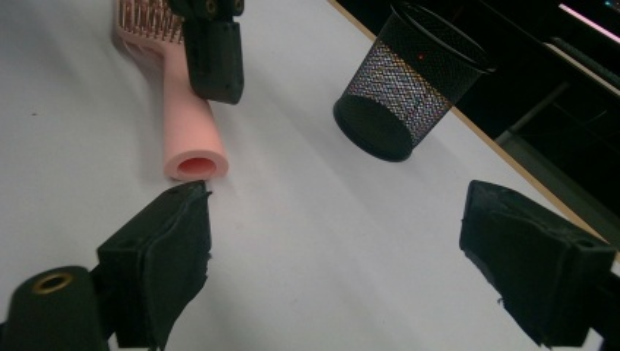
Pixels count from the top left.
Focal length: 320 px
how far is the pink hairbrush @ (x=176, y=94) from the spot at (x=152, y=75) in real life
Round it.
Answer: 0.06 metres.
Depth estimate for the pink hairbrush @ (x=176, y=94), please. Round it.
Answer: 0.17 metres.
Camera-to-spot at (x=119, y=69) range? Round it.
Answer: 0.20 metres.
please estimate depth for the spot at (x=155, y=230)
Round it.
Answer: 0.06 metres.
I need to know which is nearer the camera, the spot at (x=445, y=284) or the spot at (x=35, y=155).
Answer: The spot at (x=35, y=155).
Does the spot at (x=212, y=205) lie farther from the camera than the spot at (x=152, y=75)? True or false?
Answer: False.
